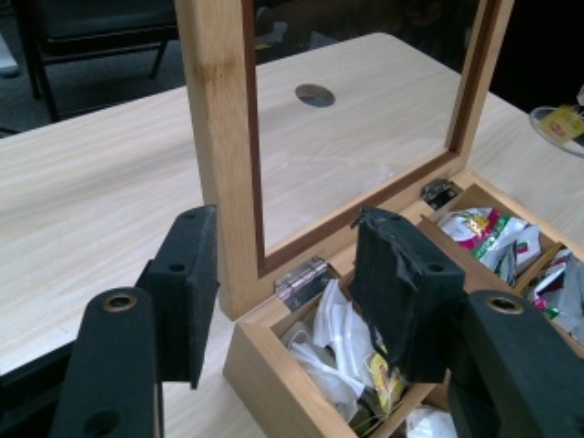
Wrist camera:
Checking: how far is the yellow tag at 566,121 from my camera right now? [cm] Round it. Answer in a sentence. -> The distance between the lens and the yellow tag at 566,121 is 36 cm.
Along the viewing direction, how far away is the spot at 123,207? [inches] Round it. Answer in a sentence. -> From where the picture was taken, the spot at 123,207 is about 12 in away.
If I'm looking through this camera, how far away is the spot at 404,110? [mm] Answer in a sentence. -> The distance between the lens and the spot at 404,110 is 240 mm.
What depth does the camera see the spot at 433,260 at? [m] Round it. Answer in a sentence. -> The camera sees the spot at 433,260 at a depth of 0.08 m.
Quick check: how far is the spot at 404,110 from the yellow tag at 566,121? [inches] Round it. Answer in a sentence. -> Taking depth into account, the spot at 404,110 and the yellow tag at 566,121 are 8 in apart.
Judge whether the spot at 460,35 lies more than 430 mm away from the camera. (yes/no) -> No
